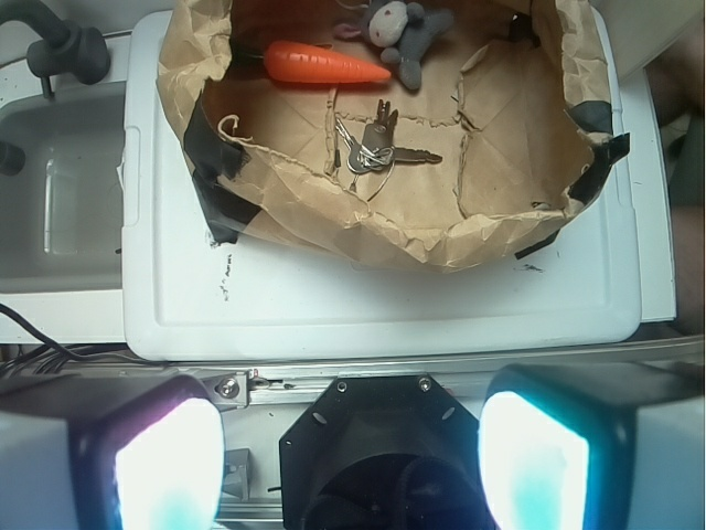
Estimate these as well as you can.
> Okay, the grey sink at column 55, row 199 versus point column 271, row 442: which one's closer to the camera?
Should be point column 271, row 442.
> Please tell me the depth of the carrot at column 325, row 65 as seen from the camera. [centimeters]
That's 27.0cm.
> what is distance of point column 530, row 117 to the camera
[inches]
Looks like 11.1in.
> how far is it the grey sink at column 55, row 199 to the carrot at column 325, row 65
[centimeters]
Somewhere around 28.7cm.
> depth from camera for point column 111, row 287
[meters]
I'd say 0.298m.
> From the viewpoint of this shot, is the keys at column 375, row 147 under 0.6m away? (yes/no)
yes
